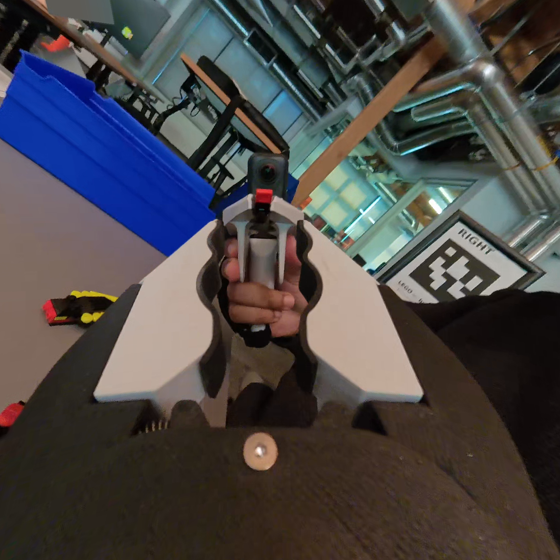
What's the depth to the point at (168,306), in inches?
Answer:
3.3 inches.
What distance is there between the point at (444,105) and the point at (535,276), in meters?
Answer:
2.478 meters.
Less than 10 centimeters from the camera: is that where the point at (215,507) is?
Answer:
Yes.
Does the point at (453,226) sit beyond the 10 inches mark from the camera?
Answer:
Yes.
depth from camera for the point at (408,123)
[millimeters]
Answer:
3478 millimeters.
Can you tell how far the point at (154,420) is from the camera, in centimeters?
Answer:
6.4 centimeters.
